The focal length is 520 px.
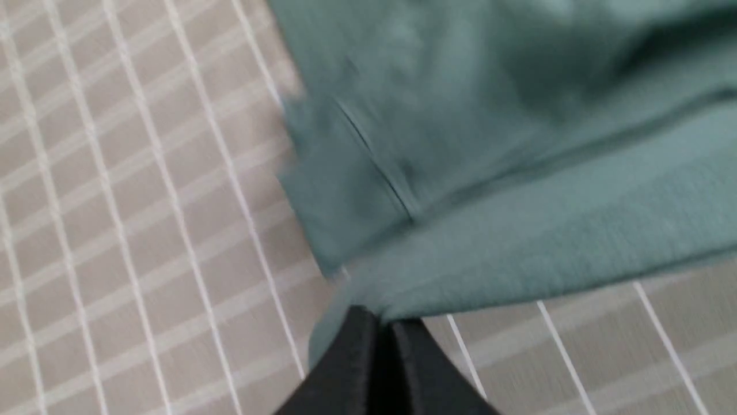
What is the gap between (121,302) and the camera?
0.36 m

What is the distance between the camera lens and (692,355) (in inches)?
10.22

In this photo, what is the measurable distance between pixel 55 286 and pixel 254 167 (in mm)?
175

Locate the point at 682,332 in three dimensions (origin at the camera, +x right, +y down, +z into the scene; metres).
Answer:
(0.156, 0.059, 0.262)

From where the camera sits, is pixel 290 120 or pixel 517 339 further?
pixel 290 120

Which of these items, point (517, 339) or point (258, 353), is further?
point (258, 353)

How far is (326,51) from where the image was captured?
343 millimetres

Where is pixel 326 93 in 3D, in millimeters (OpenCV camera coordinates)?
(-29, -79, 339)

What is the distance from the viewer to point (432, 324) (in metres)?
0.30

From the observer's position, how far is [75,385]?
0.36 metres

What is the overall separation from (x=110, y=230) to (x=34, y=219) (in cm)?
7.2

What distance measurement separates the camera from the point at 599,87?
29.1cm

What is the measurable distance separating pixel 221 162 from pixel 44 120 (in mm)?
166

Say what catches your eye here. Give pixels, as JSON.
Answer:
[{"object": "green cloth", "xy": [518, 230]}]

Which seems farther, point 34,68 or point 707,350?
point 34,68

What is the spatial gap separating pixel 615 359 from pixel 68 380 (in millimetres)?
351

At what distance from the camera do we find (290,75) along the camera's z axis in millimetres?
349

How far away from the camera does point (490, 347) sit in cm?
28.6
